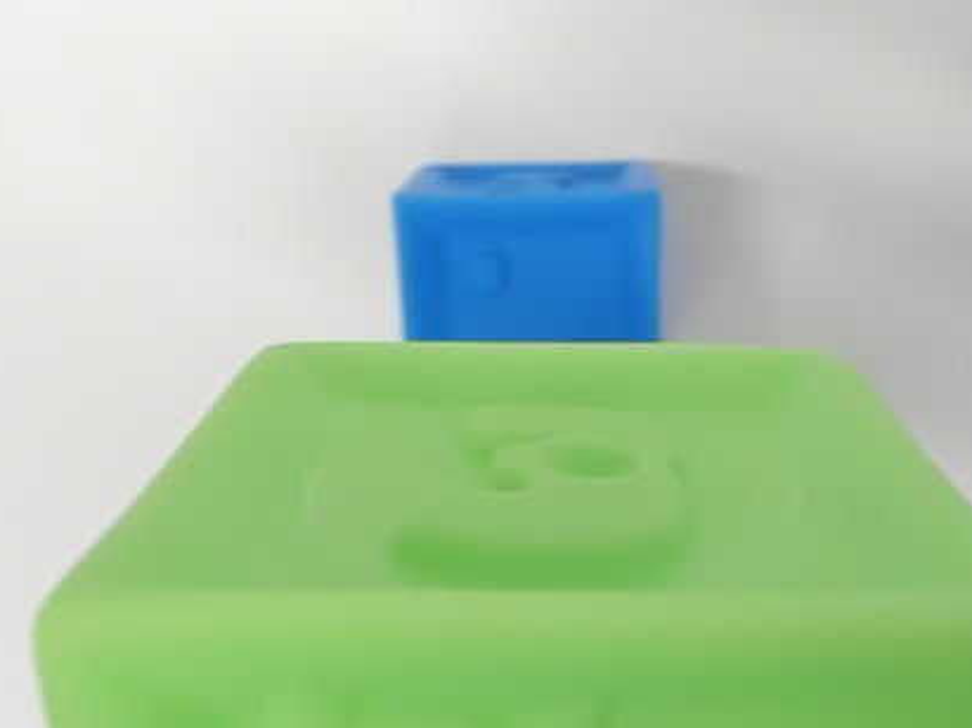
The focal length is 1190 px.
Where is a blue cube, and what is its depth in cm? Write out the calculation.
Location: (519, 251)
Edge pixels: (400, 251), (658, 251)
Apparent span = 658 - 400 = 258 px
Physical span: about 5.3 cm
Depth = focal length * physical span / apparent span = 1190 * 5.3 / 258 = 24.4 cm
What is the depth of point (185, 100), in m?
0.28
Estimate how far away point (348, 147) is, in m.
0.29
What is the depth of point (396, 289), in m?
0.30
